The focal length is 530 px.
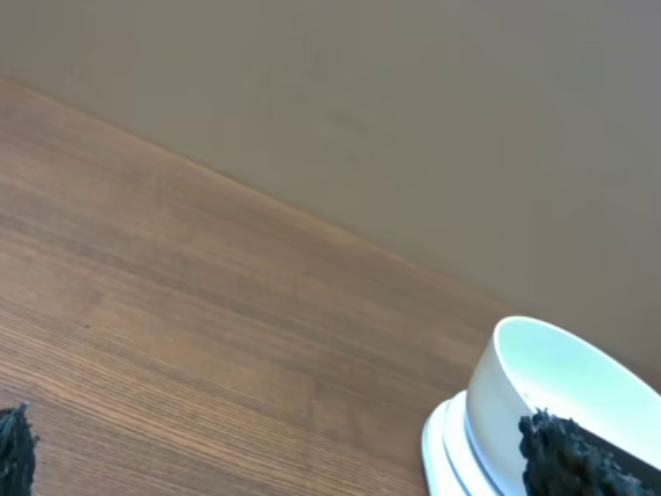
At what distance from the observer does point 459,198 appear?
2.045ft

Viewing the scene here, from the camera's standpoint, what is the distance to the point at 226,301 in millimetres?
409

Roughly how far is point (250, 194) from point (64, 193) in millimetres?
213

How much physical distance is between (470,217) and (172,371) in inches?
16.59

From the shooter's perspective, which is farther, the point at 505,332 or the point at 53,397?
the point at 505,332

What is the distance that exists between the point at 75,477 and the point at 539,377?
32.1 centimetres

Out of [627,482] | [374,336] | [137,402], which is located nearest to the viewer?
[627,482]

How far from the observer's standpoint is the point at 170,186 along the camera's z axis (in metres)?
0.519

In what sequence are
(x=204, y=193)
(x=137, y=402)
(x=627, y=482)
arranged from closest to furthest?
1. (x=627, y=482)
2. (x=137, y=402)
3. (x=204, y=193)

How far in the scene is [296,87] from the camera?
0.565 metres

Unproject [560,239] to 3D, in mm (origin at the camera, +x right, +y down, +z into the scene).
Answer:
(270, -10, 646)

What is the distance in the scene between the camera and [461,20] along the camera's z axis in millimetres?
536

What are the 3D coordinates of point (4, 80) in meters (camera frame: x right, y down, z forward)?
(-0.347, -0.178, 0.537)

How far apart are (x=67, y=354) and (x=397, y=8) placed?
43.8 cm

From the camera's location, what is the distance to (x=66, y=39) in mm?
539

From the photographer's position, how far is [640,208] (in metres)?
0.628

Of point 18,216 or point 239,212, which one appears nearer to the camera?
point 18,216

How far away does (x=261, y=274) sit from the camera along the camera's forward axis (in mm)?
466

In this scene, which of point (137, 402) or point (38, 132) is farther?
point (38, 132)

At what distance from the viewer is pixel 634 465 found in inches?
3.07

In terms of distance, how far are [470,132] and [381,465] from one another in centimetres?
38.0

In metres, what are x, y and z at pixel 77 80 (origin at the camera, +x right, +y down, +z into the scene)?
(-0.276, -0.182, 0.558)

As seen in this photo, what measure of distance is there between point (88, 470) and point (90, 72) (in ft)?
1.482
